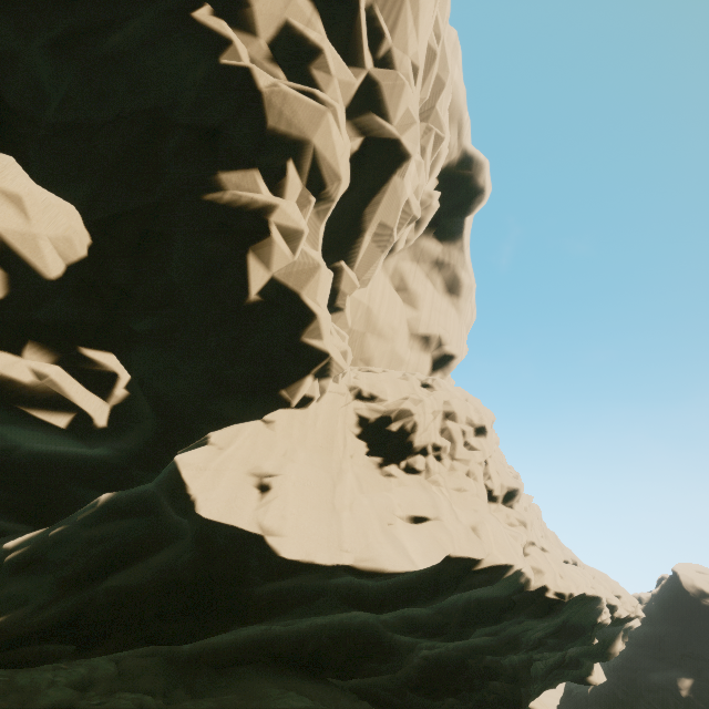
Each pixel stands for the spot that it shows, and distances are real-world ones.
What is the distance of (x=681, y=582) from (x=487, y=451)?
6245 cm

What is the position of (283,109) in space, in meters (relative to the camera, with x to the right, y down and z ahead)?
(-2.17, -7.44, 10.74)

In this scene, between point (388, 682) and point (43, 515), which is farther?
point (388, 682)

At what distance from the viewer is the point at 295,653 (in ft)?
45.9

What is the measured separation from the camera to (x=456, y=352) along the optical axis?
27.3 meters

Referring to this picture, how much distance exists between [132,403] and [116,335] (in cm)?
198

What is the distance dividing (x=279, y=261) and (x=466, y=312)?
2267cm

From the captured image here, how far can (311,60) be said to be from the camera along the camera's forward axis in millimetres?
11914

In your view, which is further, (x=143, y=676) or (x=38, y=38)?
(x=143, y=676)

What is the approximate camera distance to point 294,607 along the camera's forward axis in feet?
23.1

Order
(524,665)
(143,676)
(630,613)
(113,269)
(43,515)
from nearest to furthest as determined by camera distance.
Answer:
(113,269) → (43,515) → (143,676) → (524,665) → (630,613)

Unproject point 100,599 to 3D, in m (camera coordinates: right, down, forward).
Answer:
(-4.26, 4.12, 5.95)

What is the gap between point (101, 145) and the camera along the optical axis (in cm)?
980

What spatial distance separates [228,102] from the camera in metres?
10.4

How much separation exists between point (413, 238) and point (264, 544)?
2124cm

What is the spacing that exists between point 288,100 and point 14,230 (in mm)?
7969

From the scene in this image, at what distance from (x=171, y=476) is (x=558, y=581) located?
44.9 feet

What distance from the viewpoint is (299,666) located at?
45.4 ft

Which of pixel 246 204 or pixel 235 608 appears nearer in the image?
pixel 235 608

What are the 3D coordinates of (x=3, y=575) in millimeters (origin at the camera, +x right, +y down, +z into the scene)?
(-7155, 4510, 7234)

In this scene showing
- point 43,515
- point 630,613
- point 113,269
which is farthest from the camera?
point 630,613

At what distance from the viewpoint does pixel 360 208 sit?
15.5m

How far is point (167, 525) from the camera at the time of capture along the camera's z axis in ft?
25.7
